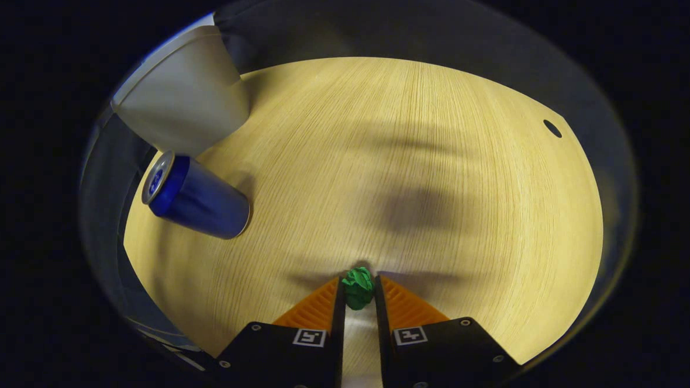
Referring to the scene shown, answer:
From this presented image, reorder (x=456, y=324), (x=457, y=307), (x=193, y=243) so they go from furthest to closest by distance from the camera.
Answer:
(x=193, y=243), (x=457, y=307), (x=456, y=324)

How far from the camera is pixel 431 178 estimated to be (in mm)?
192

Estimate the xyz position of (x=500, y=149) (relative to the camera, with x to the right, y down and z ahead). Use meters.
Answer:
(0.217, -0.076, 0.191)

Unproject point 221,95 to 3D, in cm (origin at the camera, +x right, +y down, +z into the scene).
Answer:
(-20.7, -19.1, 22.3)

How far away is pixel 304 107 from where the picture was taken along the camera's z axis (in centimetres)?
27.9

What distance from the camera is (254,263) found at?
184mm

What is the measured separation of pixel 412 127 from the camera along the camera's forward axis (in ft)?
0.734

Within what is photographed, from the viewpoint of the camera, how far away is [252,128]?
0.286 m

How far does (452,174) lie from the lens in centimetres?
19.0

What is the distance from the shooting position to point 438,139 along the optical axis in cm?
21.1

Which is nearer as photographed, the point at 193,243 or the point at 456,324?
the point at 456,324

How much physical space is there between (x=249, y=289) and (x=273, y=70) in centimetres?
58.0

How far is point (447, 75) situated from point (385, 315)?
46.6cm

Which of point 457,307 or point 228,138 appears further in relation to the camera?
point 228,138

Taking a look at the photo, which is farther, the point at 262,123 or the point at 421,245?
the point at 262,123

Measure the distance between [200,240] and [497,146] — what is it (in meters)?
0.456

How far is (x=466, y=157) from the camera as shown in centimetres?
19.7

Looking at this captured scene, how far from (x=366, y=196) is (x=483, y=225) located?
13.6 centimetres

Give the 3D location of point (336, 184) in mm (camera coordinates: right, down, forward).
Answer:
(-9, -12, 209)

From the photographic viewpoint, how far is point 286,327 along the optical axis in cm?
6.9

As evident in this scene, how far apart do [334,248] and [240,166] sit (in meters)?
0.197

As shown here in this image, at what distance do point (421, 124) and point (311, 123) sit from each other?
0.506ft

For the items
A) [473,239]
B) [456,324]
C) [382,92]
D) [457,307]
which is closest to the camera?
[456,324]
